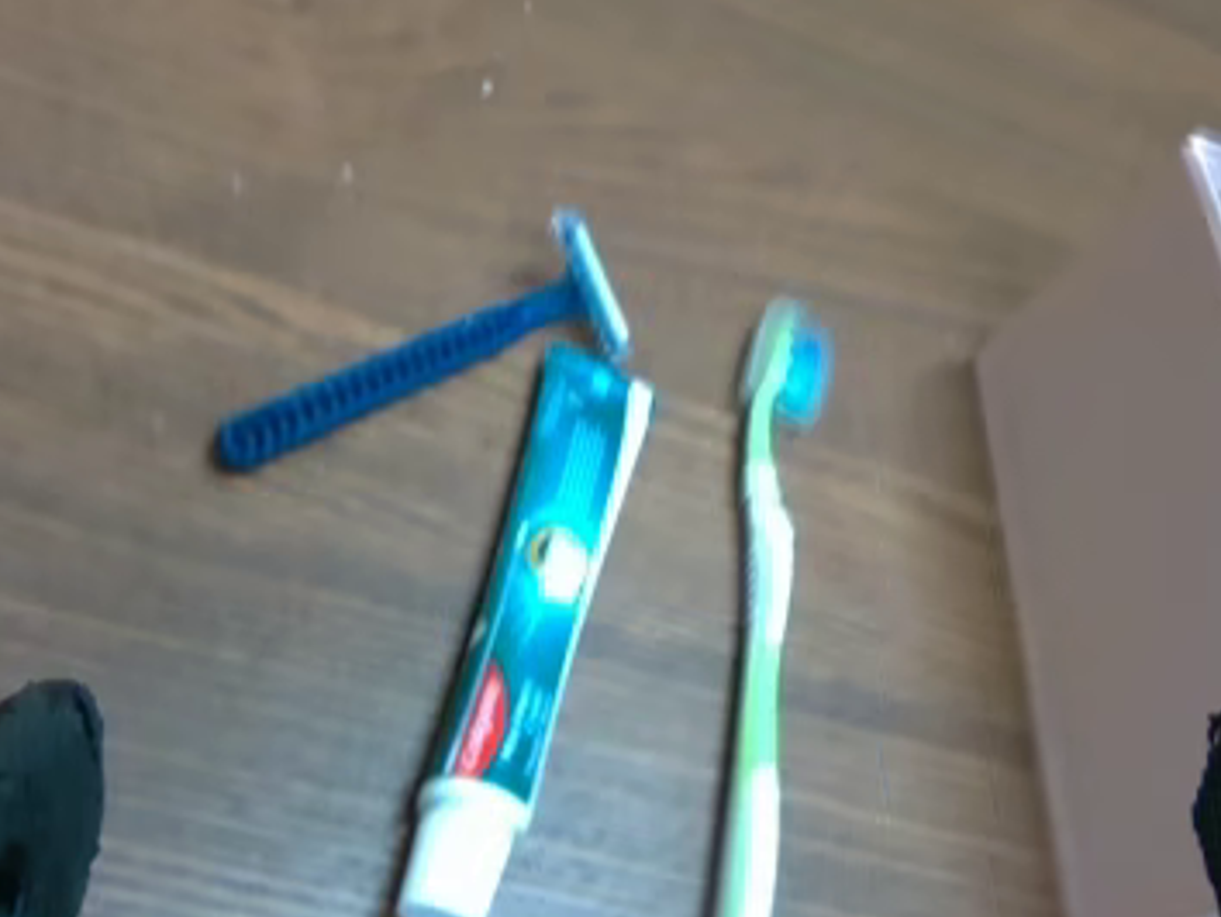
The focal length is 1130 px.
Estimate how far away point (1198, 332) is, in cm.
27.9
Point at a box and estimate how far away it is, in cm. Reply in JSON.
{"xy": [1150, 480], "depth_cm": 28.0}
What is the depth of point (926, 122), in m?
0.46
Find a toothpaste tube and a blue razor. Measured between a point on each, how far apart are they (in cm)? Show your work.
Toothpaste tube: at (591, 411), depth ≈ 28.9 cm
Blue razor: at (398, 374), depth ≈ 27.8 cm
Offset across the image ≈ 4.8 cm
Depth offset = 28.9 − 27.8 = 1.1 cm
Straight-line distance = √(offset across the image² + depth offset²) = √(4.8² + 1.1²) = 4.9 cm
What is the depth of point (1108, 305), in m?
0.32
